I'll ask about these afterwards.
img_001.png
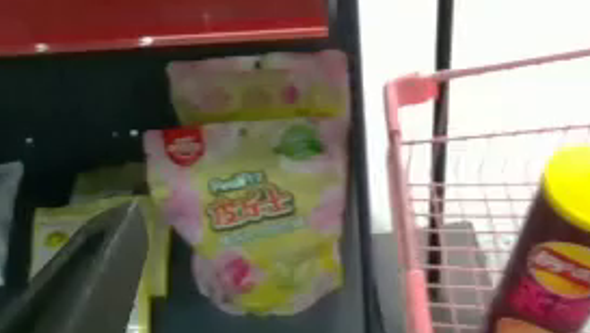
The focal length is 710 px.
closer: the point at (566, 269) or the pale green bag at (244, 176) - The point at (566, 269).
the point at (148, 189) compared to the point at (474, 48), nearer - The point at (148, 189).
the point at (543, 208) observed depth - 399 mm.
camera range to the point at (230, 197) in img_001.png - 640 mm.
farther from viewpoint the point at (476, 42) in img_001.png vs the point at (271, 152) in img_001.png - The point at (476, 42) in img_001.png.
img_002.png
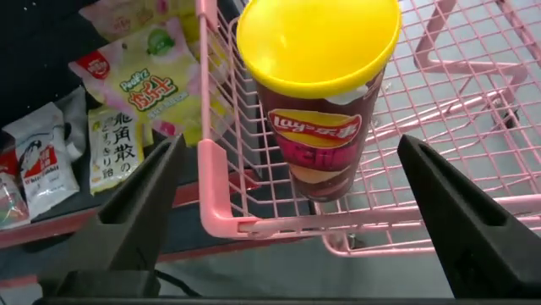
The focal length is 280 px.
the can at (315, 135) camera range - 147 mm.
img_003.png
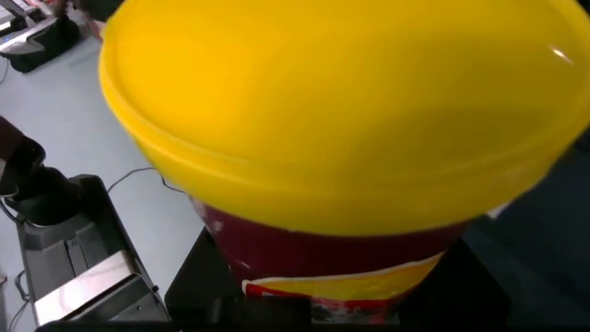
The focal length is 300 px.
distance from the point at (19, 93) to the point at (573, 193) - 3076 mm.
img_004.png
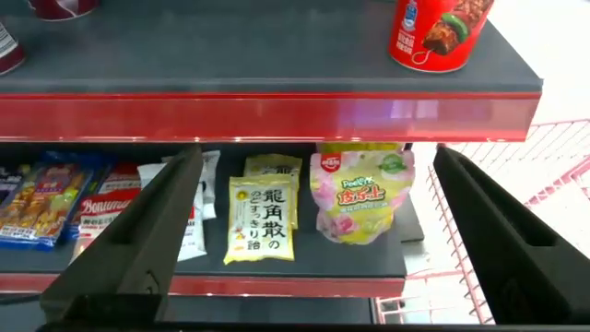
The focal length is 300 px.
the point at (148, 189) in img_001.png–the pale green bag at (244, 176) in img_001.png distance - 231 mm.
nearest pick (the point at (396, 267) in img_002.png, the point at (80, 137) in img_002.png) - The point at (80, 137) in img_002.png.
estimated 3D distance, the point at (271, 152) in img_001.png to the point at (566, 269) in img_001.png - 301 mm.
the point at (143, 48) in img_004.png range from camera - 279 mm.
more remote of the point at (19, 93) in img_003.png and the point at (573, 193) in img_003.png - The point at (19, 93) in img_003.png.
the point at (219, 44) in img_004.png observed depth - 278 mm.
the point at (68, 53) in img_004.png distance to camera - 277 mm.
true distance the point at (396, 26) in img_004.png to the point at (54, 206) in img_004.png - 728 mm.
